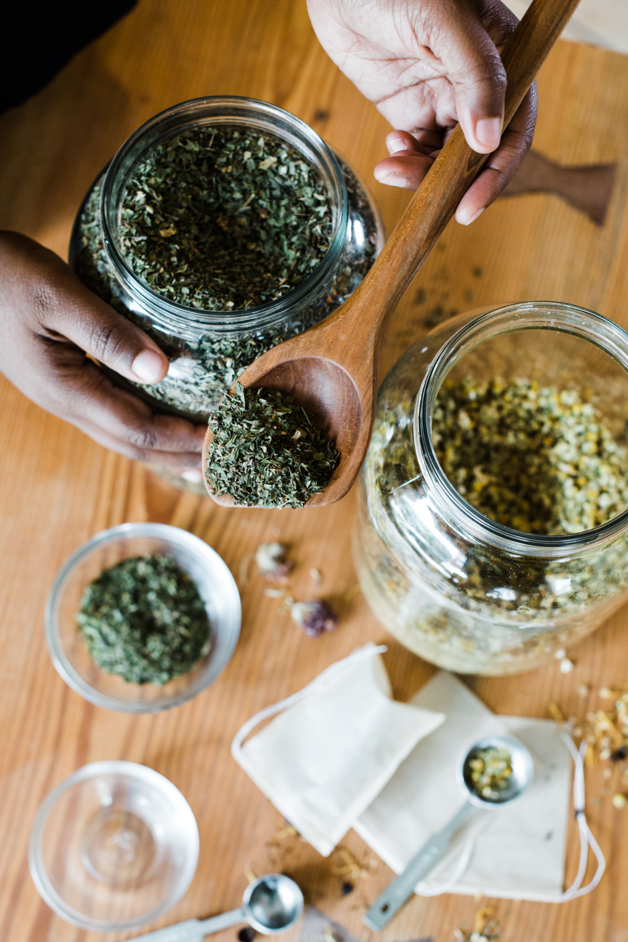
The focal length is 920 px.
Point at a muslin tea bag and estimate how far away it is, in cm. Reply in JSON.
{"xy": [490, 833], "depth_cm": 41.4}
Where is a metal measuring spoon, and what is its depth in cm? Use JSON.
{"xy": [453, 826], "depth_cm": 40.8}
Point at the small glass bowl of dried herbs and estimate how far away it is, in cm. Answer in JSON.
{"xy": [141, 617], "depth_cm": 41.0}
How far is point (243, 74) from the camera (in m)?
0.414
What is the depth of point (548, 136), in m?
0.423
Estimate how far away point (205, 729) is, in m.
0.410
